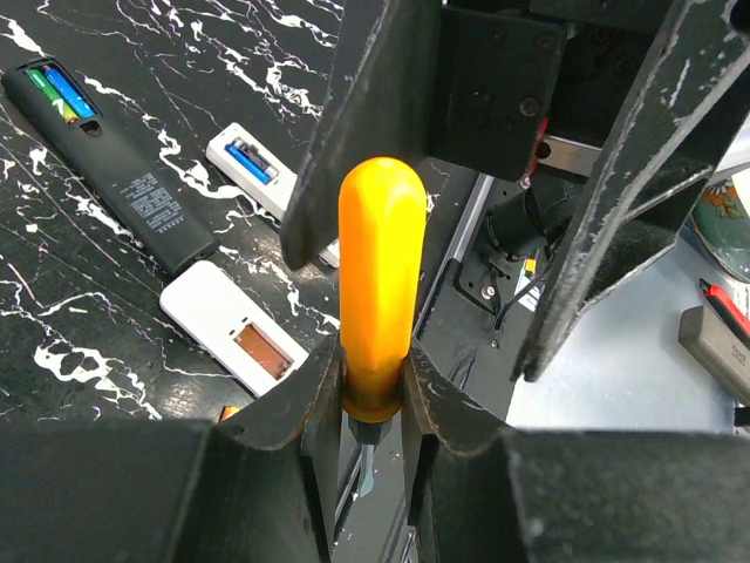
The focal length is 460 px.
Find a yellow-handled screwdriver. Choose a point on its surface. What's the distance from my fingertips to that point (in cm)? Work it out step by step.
Where the fingertips would meet: at (370, 345), depth: about 14.9 cm
Yellow-handled screwdriver: at (381, 198), depth: about 8.5 cm
Forward = object depth - fingertip depth = 8.5 - 14.9 = -6.4 cm
Right of the fingertips: about 0.3 cm
Down from the fingertips: about -3.6 cm
Distance = sqrt(forward^2 + right^2 + down^2) = sqrt((-6.4)^2 + 0.3^2 + (-3.6)^2) = 7.3 cm
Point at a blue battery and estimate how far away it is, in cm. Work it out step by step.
Position in the image: (68, 93)
Edges: (47, 68), (89, 117)
Span in the image = sqrt((89 - 47)^2 + (117 - 68)^2) = 65 px
Actual span: about 4.4 cm
Distance = focal length * actual span / span in the image = 460 * 4.4 / 65 = 31.1 cm
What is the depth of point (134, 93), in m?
0.37
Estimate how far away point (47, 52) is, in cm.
34.9
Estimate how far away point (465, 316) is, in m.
0.47
